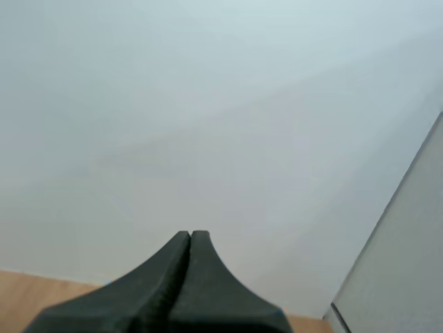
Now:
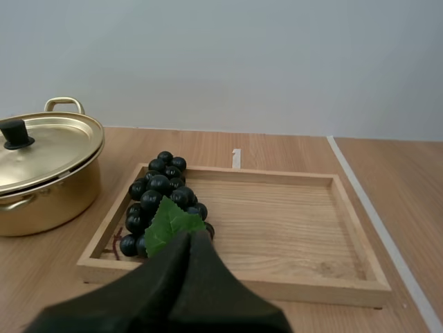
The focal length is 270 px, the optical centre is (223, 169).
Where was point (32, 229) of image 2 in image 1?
out of view
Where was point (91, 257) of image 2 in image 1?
out of view
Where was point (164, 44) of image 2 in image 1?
[69, 207]
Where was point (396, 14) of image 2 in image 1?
[267, 226]
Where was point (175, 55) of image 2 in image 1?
[78, 217]
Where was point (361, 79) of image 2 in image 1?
[240, 262]
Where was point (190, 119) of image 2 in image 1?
[81, 269]
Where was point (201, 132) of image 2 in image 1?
[91, 283]
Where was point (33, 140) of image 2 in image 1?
out of view
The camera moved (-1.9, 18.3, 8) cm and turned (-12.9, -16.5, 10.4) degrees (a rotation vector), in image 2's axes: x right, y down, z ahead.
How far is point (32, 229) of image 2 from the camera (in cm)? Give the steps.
In image 1: out of view, so can't triangulate
Depth by eye ≈ 27.2 cm
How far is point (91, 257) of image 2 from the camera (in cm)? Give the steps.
In image 1: out of view, so can't triangulate
Depth by eye ≈ 23.7 cm
